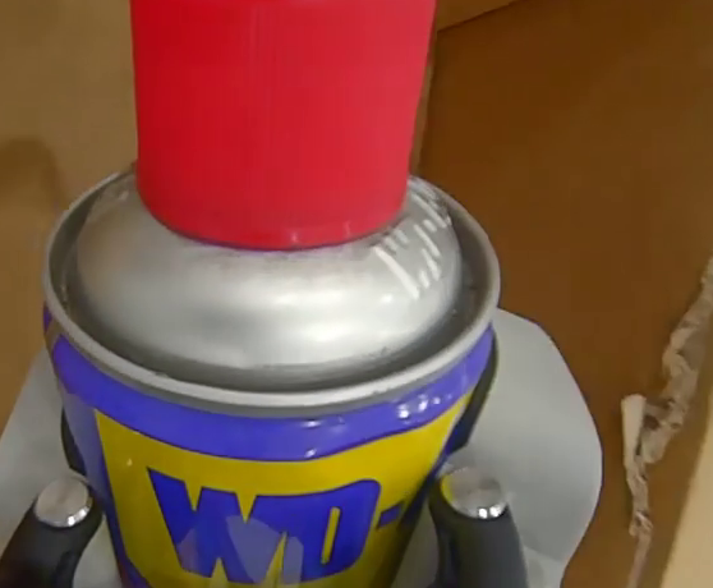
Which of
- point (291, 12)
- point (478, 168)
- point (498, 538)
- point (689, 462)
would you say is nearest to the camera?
point (291, 12)

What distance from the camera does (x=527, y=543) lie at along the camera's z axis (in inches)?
3.71

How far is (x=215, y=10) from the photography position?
62mm

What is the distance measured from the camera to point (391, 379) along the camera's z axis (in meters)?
0.075

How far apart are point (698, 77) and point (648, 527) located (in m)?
0.140

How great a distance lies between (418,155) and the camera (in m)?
0.323

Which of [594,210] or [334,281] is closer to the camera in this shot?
[334,281]

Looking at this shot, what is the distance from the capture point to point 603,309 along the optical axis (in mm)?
225

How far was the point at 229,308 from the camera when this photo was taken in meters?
0.072

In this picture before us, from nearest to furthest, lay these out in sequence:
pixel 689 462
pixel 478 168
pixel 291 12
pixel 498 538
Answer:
pixel 291 12, pixel 498 538, pixel 689 462, pixel 478 168

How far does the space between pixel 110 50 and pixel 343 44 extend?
8.36 inches

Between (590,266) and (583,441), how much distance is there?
5.73 inches

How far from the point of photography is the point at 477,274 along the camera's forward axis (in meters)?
0.090

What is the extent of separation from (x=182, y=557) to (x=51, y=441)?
0.030 meters

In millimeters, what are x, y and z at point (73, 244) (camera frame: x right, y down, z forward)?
(-42, -7, 85)

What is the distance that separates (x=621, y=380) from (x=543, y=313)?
0.042 meters

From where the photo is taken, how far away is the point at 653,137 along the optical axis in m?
0.214

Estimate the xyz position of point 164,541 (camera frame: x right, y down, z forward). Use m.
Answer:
(-0.029, 0.037, 0.084)

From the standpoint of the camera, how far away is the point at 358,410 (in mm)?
74

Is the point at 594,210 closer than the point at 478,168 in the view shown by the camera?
Yes

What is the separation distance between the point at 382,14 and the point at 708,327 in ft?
0.559

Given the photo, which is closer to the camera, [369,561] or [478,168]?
[369,561]

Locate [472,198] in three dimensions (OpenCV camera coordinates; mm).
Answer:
(49, -41, 289)
